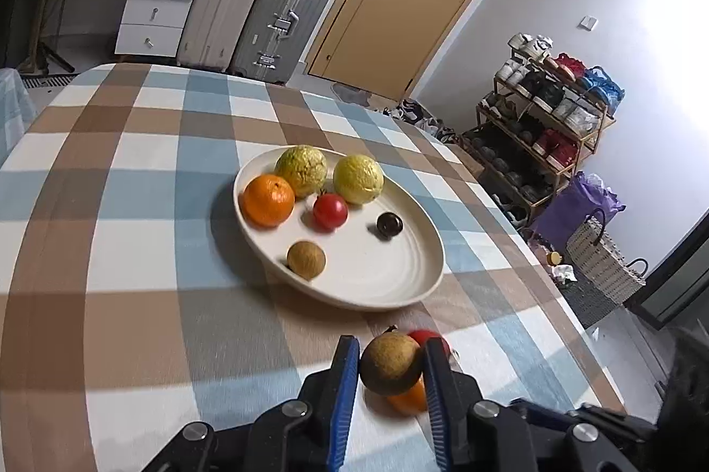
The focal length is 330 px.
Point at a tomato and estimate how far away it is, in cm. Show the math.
Pixel: (329, 211)
Opposite edges: (318, 196), (339, 227)
Size in the image = √((339 - 318)² + (227 - 196)²) = 37 px
Real size ≈ 3.3 cm
Distance = focal length · real size / size in the image = 330 · 3.3 / 37 = 29.4 cm
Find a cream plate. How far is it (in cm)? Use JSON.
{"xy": [399, 278], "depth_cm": 29.7}
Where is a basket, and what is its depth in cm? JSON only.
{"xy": [600, 256], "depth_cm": 107.8}
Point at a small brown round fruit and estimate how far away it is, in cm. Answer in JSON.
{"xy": [390, 364], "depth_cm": 11.5}
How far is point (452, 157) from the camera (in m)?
0.661
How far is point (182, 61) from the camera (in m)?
1.237
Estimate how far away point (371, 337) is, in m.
0.239
